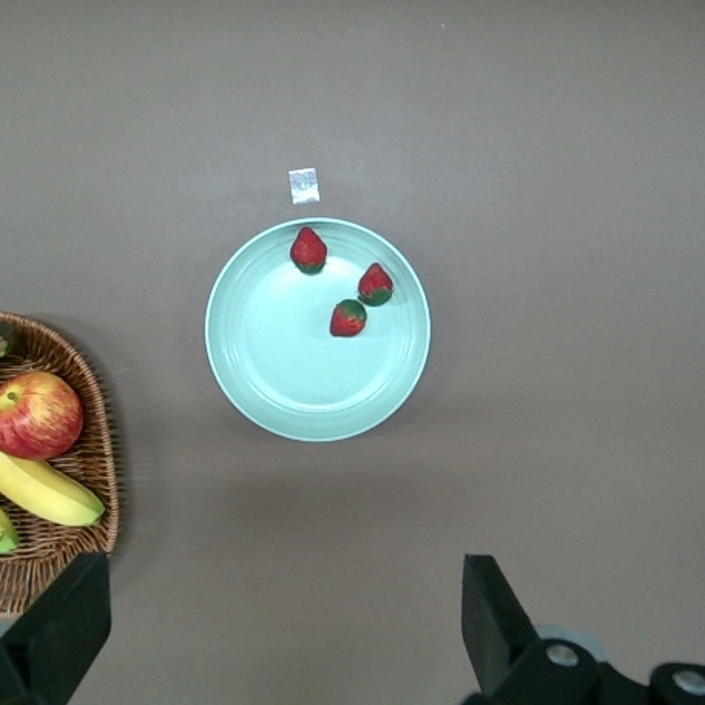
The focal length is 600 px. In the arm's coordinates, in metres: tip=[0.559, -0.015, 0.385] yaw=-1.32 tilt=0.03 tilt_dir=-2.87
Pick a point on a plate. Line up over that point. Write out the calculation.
Plate: at (309, 384)
Spot straight below the gripper: (314, 358)
Error right in the picture ≈ -0.006 m
Error up in the picture ≈ -0.024 m
Picture right, in the arm's axes = (cos(yaw), sin(yaw)) = (cos(-1.32), sin(-1.32)) = (0.248, -0.969)
Picture up, in the arm's axes = (-sin(yaw), cos(yaw)) = (0.969, 0.248)
Move = error right × picture right + error up × picture up = -0.006 × (0.248, -0.969) + (-0.024) × (0.969, 0.248) = (-0.025, 0.000) m
Target = tip + move = (0.559, -0.015) + (-0.025, 0.000) = (0.534, -0.015) m
Length of the move = √((-0.025)² + 0.000²) = 0.025 m
Lined up already (within 0.02 m)? 0.025 ≥ 0.02, so no
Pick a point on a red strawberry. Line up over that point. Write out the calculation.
Red strawberry: at (309, 253)
Spot straight below the gripper: (314, 358)
Error right in the picture ≈ -0.002 m
Error up in the picture ≈ 0.094 m
Picture right, in the arm's axes = (cos(yaw), sin(yaw)) = (cos(-1.32), sin(-1.32)) = (0.248, -0.969)
Picture up, in the arm's axes = (-sin(yaw), cos(yaw)) = (0.969, 0.248)
Move = error right × picture right + error up × picture up = -0.002 × (0.248, -0.969) + 0.094 × (0.969, 0.248) = (0.091, 0.025) m
Target = tip + move = (0.559, -0.015) + (0.091, 0.025) = (0.650, 0.010) m
Length of the move = √(0.091² + 0.025²) = 0.094 m
Lined up already (within 0.02 m)? 0.094 ≥ 0.02, so no
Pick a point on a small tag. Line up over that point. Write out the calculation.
Small tag: at (301, 179)
Spot straight below the gripper: (314, 358)
Error right in the picture ≈ -0.008 m
Error up in the picture ≈ 0.161 m
Picture right, in the arm's axes = (cos(yaw), sin(yaw)) = (cos(-1.32), sin(-1.32)) = (0.248, -0.969)
Picture up, in the arm's axes = (-sin(yaw), cos(yaw)) = (0.969, 0.248)
Move = error right × picture right + error up × picture up = -0.008 × (0.248, -0.969) + 0.161 × (0.969, 0.248) = (0.154, 0.048) m
Target = tip + move = (0.559, -0.015) + (0.154, 0.048) = (0.713, 0.033) m
Length of the move = √(0.154² + 0.048²) = 0.161 m
Lined up already (within 0.02 m)? 0.161 ≥ 0.02, so no
